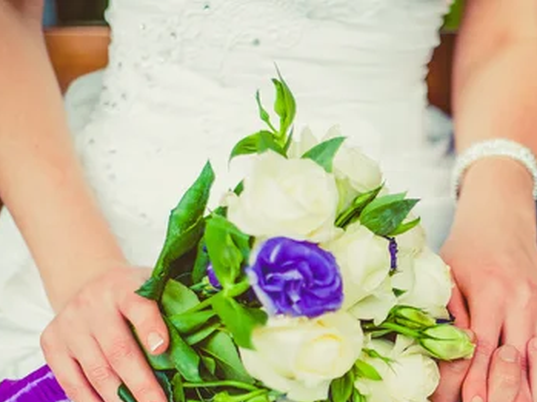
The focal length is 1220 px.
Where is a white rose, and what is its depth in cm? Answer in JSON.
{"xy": [303, 353], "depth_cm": 72.7}
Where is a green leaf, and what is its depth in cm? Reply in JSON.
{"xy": [180, 231], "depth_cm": 79.7}
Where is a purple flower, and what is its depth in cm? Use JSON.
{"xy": [296, 278], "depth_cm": 71.6}
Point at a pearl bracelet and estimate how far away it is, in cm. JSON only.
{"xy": [497, 151], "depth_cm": 104.5}
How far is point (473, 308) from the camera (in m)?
0.93
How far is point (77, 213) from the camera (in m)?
0.95
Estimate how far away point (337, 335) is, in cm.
73.4
